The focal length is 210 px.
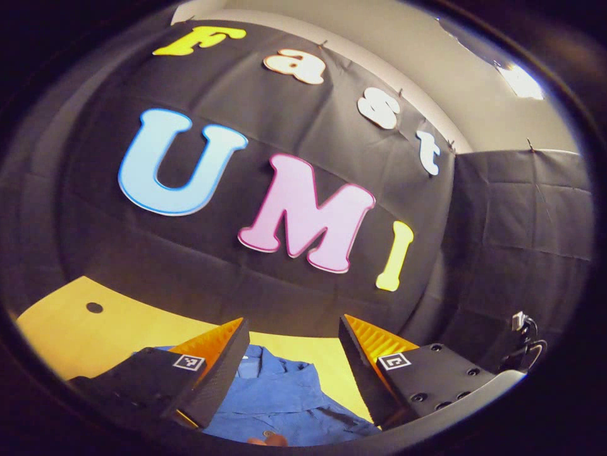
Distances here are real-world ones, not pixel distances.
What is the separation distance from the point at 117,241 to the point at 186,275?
212 millimetres

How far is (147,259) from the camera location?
0.379 m

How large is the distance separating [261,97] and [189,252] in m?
0.516

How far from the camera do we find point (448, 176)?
0.826 metres

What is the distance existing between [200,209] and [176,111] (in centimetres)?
31.4

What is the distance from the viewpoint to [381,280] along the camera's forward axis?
2.232 feet

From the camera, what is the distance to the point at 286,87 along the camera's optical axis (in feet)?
1.582

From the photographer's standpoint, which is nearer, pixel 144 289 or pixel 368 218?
pixel 144 289

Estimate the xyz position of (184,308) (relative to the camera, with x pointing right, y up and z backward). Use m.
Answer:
(-0.316, -0.246, -0.435)

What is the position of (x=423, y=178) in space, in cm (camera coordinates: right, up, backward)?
(53.9, 25.2, -76.3)

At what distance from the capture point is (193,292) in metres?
0.441

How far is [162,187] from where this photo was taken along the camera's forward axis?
0.379 metres

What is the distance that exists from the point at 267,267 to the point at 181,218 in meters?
0.263

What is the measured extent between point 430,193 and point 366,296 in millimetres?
583

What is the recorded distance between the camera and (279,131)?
19.41 inches

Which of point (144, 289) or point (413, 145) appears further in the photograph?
point (413, 145)

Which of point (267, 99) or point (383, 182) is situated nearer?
point (267, 99)

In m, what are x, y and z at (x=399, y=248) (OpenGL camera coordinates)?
(0.368, -0.086, -0.705)

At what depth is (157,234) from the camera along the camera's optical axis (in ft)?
1.268

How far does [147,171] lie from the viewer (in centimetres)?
35.4

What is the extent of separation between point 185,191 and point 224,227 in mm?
136
